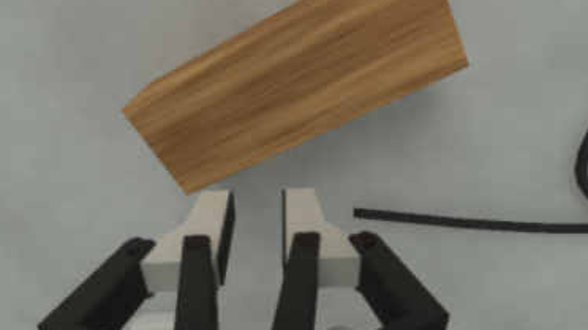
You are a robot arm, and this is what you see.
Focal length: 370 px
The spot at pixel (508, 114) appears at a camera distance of 134mm.
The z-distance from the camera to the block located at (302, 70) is 98mm.
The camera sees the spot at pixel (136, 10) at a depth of 115mm.
